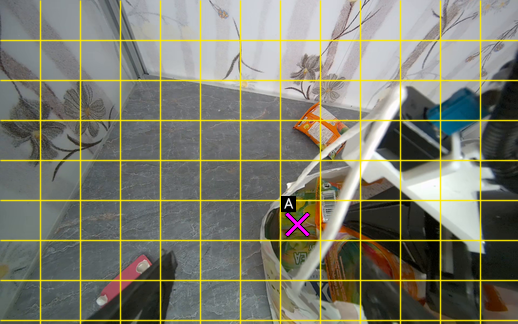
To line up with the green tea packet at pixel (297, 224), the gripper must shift right.
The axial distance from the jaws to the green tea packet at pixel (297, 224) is 103 mm.
